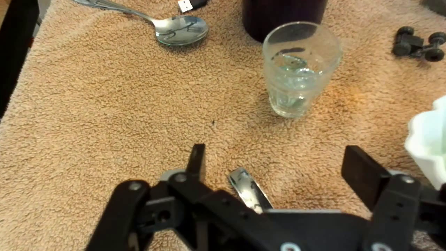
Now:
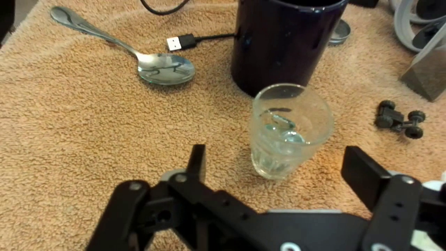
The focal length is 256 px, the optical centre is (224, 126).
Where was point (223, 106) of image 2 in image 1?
[239, 57]
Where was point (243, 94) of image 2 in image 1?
[257, 43]
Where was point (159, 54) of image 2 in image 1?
[172, 17]
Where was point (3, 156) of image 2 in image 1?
[60, 124]
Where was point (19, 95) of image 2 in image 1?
[60, 73]
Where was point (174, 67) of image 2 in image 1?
[187, 27]
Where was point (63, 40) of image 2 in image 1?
[86, 19]
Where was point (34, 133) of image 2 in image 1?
[79, 103]
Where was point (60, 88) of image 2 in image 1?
[92, 62]
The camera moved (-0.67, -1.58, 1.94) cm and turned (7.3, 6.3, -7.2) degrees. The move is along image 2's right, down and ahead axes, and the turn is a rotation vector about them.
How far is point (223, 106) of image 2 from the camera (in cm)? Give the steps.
Match in image 1: (239, 57)
Lens distortion: small
Corrected for the turn = (239, 57) rotated by (-7.3, -6.3, 7.2) degrees = (217, 92)
Parallax in y = 92 - 106 = -14 px
Pixels from centre = 92 - 126 = -34 px
Depth = (focal length * move down - pixels from centre * move ahead) / parallax = (256 * (-1.58) - (-34) * 1.94) / (-14) = (-404.48 - (-65.96)) / (-14) = -338.52 / (-14) = 24.2 cm
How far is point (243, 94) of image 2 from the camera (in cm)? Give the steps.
Match in image 1: (257, 43)
Lens distortion: small
Corrected for the turn = (257, 43) rotated by (-7.3, -6.3, 7.2) degrees = (236, 81)
Parallax in y = 81 - 94 = -13 px
Pixels from centre = 81 - 126 = -45 px
Depth = (focal length * move down - pixels from centre * move ahead) / parallax = (256 * (-1.58) - (-45) * 1.94) / (-13) = (-404.48 - (-87.3)) / (-13) = -317.18 / (-13) = 24.4 cm
